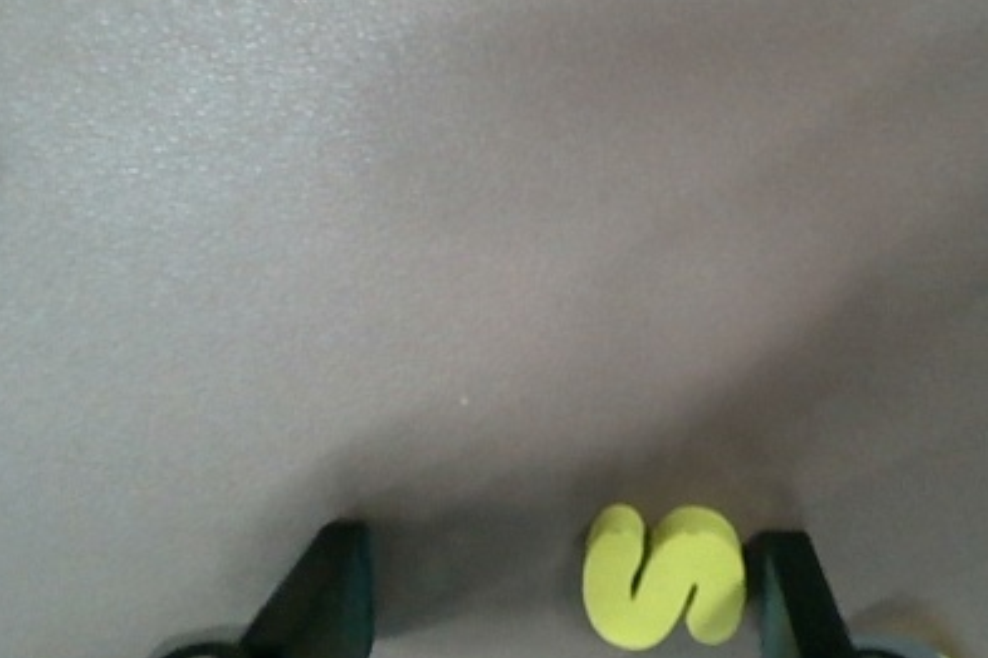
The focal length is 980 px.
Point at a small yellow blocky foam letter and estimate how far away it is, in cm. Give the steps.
Position in the image: (644, 578)
Endpoints: (584, 577), (745, 577)
Size in pixels = 745 − 584 = 161 px
Physical size ≈ 2.4 cm
Distance from the camera = focal length × physical size ÷ size in pixels = 980 × 2.4 ÷ 161 = 14.6 cm
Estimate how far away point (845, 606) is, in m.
0.153
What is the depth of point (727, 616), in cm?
14.6
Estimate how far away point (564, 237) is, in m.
0.142
